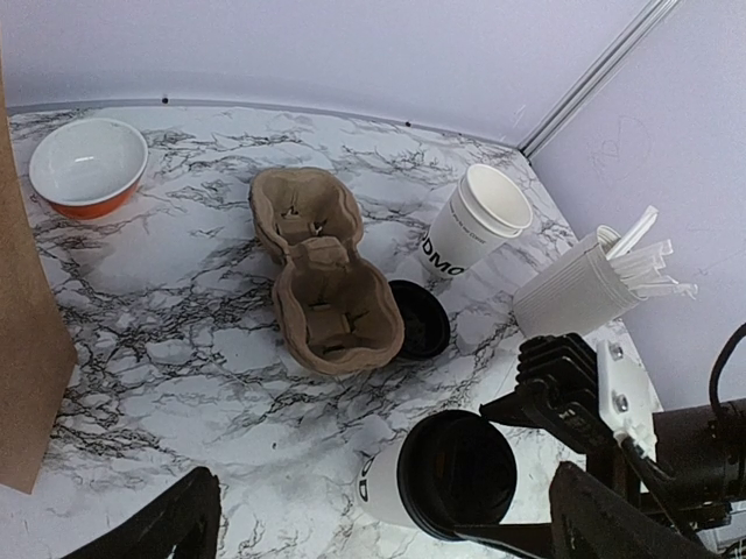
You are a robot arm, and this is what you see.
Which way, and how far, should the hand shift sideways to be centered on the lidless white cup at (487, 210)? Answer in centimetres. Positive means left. -10.3
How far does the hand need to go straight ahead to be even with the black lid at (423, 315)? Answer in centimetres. 31.0
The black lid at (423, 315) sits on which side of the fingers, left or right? right
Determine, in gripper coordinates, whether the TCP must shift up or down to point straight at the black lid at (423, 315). down
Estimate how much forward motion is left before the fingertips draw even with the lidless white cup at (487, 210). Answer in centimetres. 30.3
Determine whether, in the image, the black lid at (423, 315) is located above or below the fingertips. above
